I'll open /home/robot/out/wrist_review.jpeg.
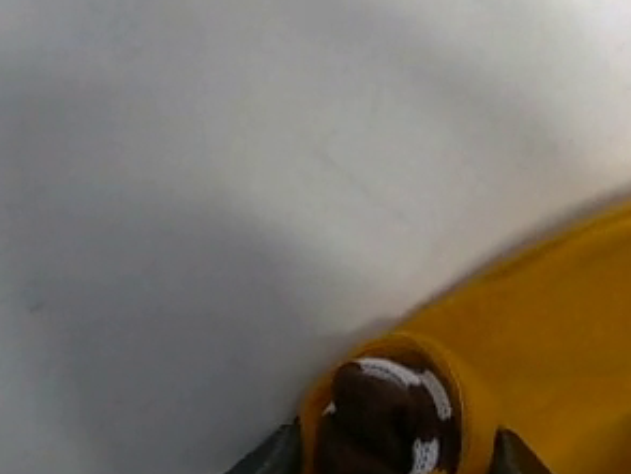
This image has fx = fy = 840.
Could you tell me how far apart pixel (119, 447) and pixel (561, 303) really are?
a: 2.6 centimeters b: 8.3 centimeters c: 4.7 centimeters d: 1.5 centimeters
b
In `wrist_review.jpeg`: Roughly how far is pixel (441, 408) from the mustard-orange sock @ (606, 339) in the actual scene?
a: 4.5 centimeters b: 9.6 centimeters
a
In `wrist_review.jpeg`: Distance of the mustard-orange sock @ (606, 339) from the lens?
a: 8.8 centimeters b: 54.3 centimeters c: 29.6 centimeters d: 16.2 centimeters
d
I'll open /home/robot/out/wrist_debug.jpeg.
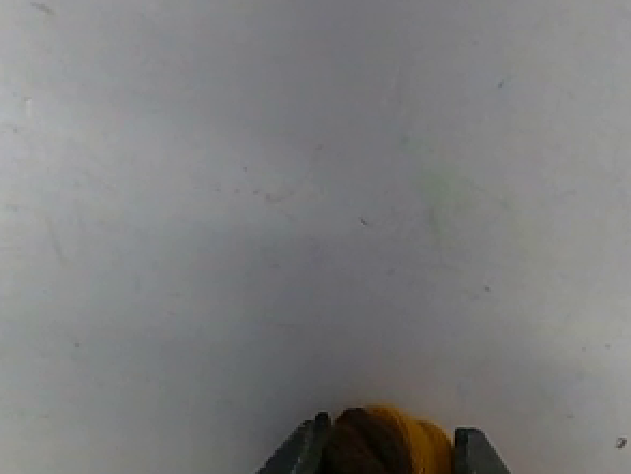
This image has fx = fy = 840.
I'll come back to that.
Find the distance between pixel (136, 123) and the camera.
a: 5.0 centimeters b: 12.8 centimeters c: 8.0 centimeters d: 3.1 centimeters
b
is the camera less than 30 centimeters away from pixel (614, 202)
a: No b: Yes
b
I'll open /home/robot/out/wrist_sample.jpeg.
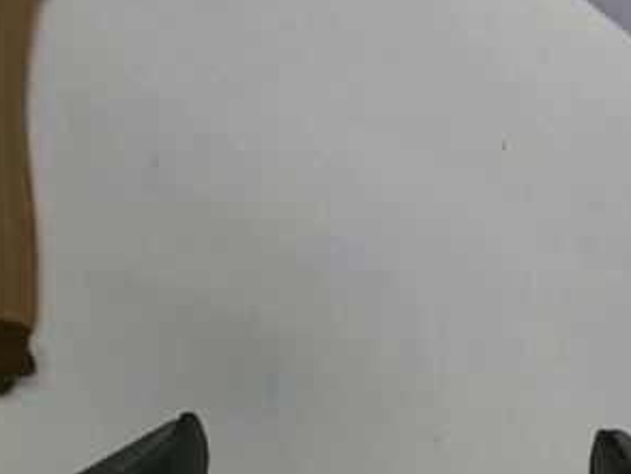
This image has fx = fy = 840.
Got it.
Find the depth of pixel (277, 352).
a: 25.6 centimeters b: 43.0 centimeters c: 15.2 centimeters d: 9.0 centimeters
b
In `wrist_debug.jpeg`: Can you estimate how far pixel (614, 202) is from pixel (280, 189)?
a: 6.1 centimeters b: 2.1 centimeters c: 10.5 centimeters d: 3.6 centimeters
a
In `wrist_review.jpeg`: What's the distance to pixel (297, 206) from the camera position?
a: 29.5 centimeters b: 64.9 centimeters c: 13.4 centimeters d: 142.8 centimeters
c
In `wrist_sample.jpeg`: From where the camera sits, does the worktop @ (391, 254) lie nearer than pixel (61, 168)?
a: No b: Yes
a
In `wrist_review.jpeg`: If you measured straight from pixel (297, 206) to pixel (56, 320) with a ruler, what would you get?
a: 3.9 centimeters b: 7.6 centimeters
a
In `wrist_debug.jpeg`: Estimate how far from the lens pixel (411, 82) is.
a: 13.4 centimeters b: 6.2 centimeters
a
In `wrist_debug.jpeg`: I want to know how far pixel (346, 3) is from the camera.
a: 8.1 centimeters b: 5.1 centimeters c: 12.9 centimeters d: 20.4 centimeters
c
